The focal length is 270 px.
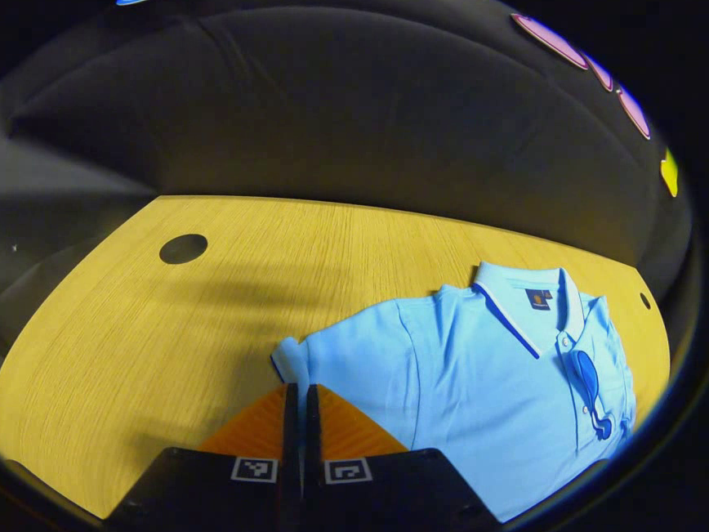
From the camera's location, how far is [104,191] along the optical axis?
226 mm

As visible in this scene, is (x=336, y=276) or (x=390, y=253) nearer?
(x=336, y=276)

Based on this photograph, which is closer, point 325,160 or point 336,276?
point 336,276

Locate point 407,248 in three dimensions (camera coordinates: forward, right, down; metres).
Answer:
(0.266, 0.054, -0.020)

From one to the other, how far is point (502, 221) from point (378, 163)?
0.197 metres

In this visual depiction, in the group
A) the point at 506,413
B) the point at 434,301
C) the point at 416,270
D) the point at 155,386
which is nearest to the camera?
the point at 155,386

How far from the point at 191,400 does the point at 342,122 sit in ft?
0.910

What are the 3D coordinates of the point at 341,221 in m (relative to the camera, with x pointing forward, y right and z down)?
(0.281, -0.013, -0.055)

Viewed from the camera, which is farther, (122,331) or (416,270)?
(416,270)

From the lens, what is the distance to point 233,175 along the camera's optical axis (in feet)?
0.890

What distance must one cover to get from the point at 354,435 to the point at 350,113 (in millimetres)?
263

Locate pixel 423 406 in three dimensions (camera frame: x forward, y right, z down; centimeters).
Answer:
(14.3, 4.8, 10.0)

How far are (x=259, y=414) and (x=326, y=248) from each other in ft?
0.582

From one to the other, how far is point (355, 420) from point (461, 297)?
0.158 m

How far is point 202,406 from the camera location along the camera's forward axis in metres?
0.116

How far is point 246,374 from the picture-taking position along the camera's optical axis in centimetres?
14.1

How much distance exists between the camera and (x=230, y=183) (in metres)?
0.284

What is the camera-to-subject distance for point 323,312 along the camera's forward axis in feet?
0.627

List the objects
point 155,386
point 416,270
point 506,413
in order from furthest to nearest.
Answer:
point 416,270, point 506,413, point 155,386

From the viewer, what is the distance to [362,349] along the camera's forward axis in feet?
0.562

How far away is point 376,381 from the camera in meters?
0.154

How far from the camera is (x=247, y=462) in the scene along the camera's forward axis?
54mm

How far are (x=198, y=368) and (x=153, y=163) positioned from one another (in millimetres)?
284
